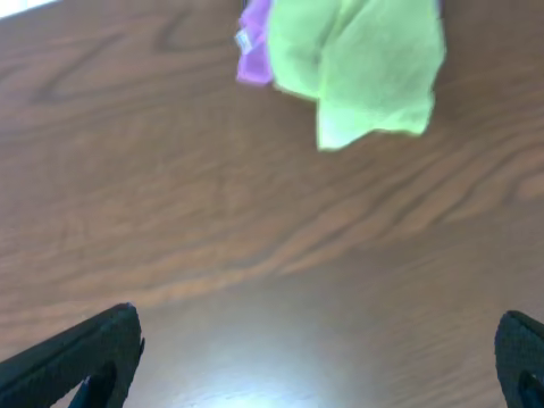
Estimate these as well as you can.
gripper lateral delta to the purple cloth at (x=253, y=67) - Left: 6.0 cm
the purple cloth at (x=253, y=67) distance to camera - 35.1 cm
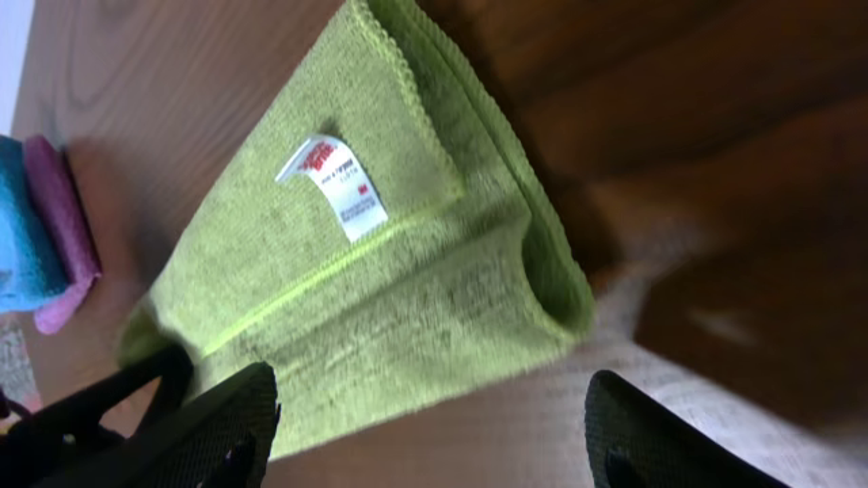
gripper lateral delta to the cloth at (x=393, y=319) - Left: 1.0 cm
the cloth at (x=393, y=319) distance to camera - 12.7 cm
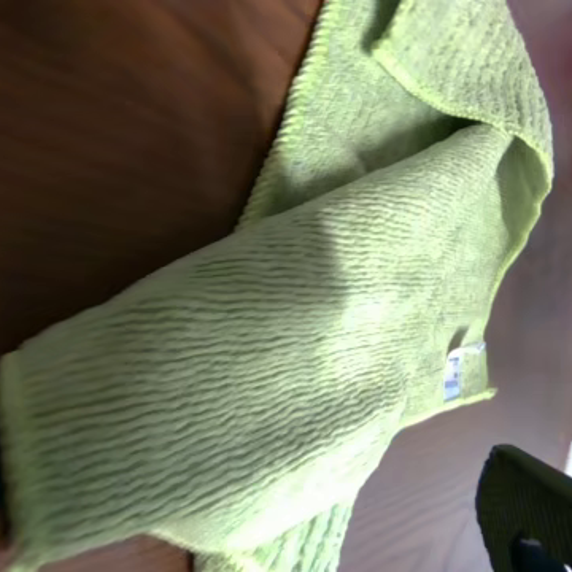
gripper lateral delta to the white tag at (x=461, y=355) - Right: 12.8 cm
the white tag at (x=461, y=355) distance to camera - 28.6 cm
